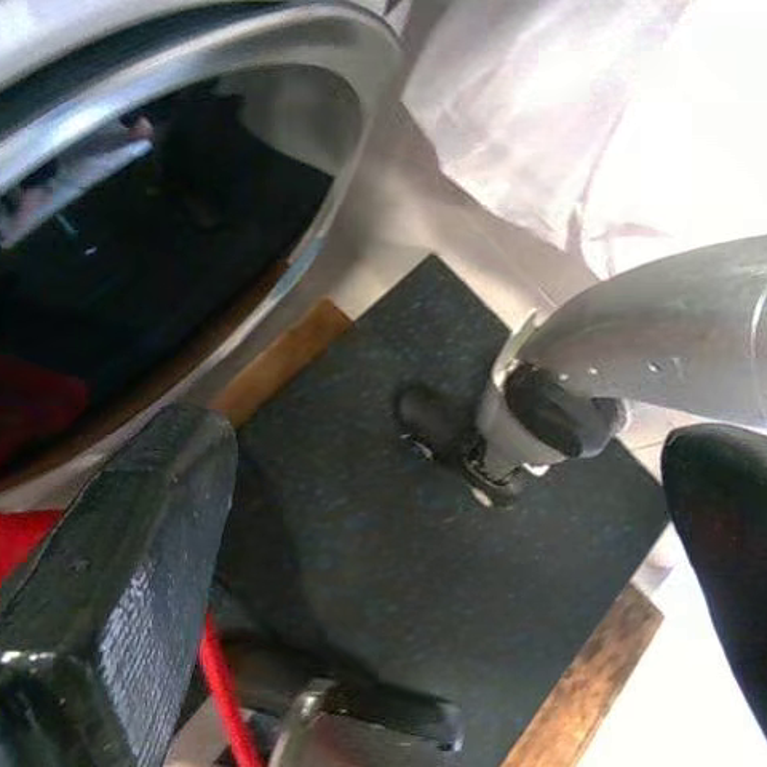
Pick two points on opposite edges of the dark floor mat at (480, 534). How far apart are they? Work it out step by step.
Physical span ≈ 47.3 cm
Edges: (281, 392), (600, 620)
Span in pixels = √((600 - 281)² + (620 - 392)²) = 392 px
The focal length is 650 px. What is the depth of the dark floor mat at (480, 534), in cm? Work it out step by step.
Depth = focal length × physical span / span in pixels = 650 × 47.3 / 392 = 78.4 cm
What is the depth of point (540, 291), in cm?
80.3
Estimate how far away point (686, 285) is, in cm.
29.5
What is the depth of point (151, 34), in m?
0.240
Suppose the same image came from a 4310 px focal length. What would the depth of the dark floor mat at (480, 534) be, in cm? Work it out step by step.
Depth = focal length × physical span / span in pixels = 4310 × 47.3 / 392 = 520.1 cm
